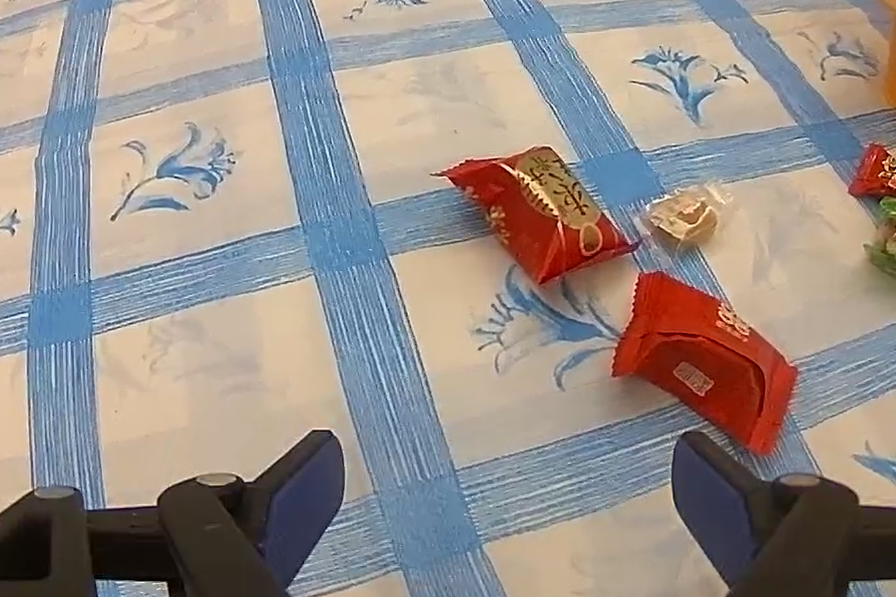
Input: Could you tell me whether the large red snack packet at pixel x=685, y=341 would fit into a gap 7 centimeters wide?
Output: Yes
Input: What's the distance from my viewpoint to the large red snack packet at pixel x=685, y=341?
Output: 23 centimeters
